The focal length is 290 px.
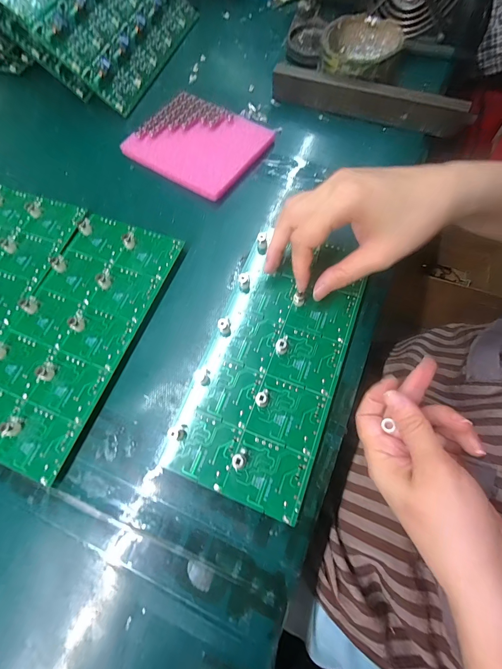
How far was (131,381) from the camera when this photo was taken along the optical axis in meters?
0.24

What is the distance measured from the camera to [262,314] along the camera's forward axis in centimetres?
25.5

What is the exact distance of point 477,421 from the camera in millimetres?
254

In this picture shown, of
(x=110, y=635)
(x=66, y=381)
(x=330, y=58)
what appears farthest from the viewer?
(x=330, y=58)

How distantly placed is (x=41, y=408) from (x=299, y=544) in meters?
0.22

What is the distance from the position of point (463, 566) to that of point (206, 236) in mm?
306

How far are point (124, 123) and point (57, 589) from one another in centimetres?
46.1

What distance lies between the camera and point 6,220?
30.4cm

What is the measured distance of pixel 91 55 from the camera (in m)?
0.34

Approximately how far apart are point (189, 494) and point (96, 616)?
89 mm

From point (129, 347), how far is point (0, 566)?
171 mm

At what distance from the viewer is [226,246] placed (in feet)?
0.96

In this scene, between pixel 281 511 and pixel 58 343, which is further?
pixel 58 343

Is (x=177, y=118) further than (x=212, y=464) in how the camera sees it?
Yes

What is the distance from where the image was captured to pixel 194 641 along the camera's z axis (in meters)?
0.18

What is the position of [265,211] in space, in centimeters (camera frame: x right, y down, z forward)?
(1.5, -12.8, 30.6)

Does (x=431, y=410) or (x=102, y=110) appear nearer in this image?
(x=431, y=410)

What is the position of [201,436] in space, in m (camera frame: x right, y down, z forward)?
(-0.037, 0.076, 0.219)

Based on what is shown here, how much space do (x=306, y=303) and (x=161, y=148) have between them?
0.24 m

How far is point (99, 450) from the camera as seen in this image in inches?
8.94

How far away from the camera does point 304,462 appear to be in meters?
0.21

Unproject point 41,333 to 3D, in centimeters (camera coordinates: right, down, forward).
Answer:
(-18.2, -0.1, 25.6)

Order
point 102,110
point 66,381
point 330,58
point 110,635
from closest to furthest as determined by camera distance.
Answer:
1. point 110,635
2. point 66,381
3. point 330,58
4. point 102,110
